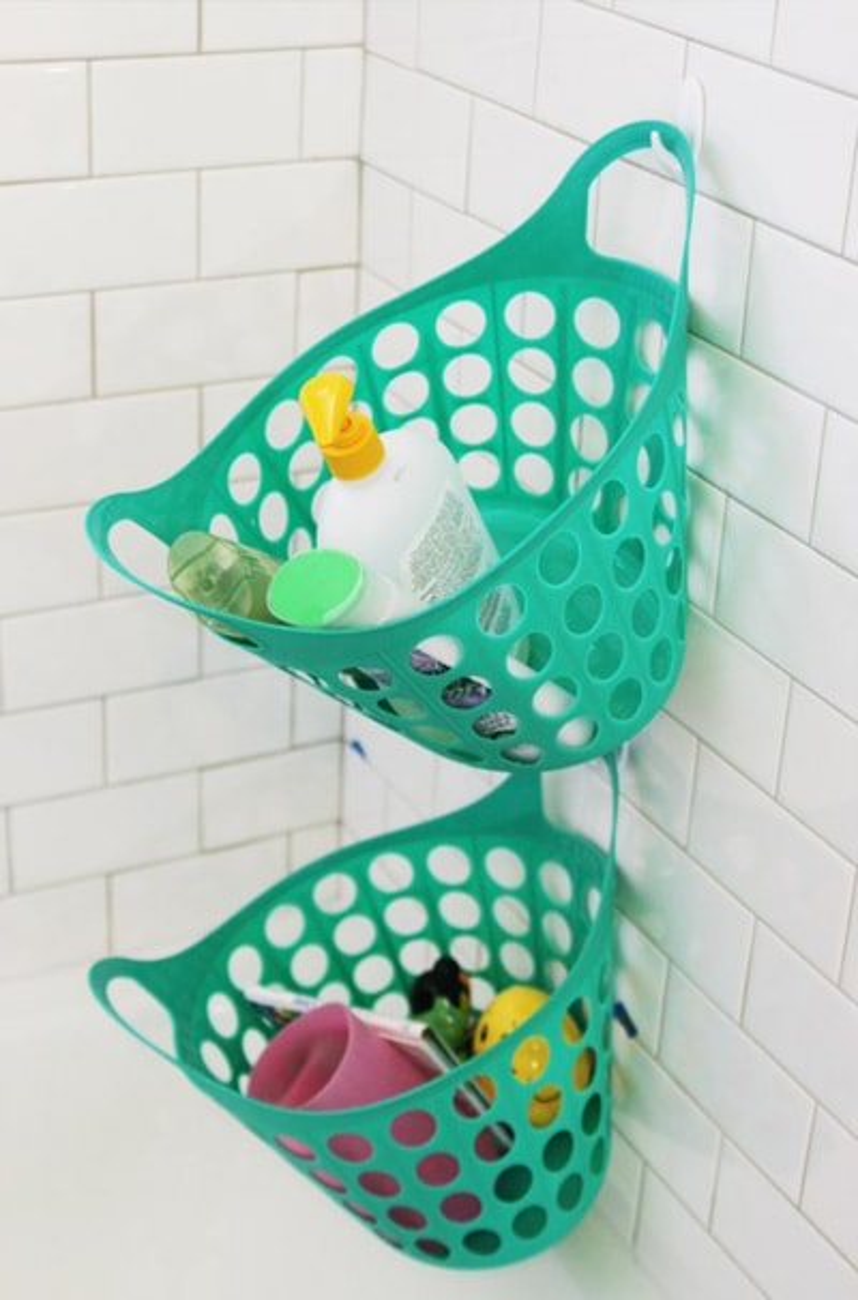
The white bottle @ (393,498) sits 178 centimetres from the camera.
The z-distance from the camera to the yellow toy @ (530,1047) is 194 centimetres.
The perforated plastic basket @ (533,470) is at a depth of 202 centimetres.
